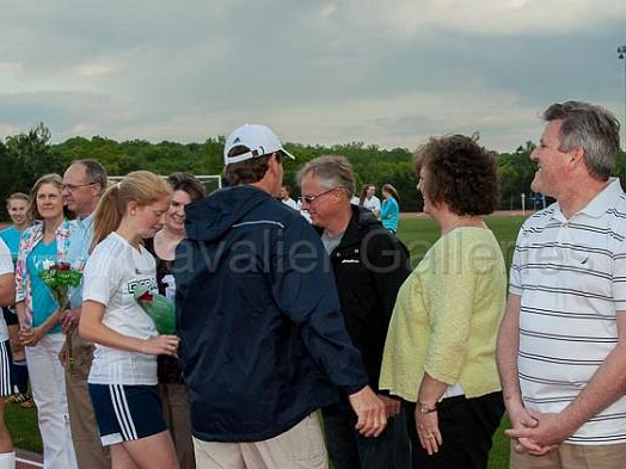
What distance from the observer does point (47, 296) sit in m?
6.48

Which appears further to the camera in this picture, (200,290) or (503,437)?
(503,437)

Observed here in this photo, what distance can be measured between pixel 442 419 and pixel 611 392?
2.61 feet

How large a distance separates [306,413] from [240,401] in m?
0.28

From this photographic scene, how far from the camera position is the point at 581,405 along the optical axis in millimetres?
3132

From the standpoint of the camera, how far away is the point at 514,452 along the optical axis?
3442 millimetres

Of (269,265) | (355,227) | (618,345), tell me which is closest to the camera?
(618,345)

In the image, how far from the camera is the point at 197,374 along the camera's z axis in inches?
151

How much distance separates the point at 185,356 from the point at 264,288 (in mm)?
481

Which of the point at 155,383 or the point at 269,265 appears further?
the point at 155,383

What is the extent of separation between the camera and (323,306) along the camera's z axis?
3.69 meters

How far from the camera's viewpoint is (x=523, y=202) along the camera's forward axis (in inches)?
2790

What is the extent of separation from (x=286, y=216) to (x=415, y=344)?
78 cm

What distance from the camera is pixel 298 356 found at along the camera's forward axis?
382cm

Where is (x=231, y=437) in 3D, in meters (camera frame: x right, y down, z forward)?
(-0.33, 0.82, 3.77)

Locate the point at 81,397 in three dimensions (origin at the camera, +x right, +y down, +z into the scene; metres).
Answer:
(-1.45, 1.03, 5.90)

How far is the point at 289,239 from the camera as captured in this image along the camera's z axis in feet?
12.2

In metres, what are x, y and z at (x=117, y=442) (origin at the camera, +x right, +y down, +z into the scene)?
(-0.95, 1.01, 4.53)

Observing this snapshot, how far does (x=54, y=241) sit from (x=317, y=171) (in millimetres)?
2459

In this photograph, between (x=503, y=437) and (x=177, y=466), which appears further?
(x=503, y=437)

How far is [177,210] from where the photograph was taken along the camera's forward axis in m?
5.48

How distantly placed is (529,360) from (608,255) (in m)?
0.49

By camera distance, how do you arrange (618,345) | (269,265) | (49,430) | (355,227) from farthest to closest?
(49,430) > (355,227) > (269,265) > (618,345)
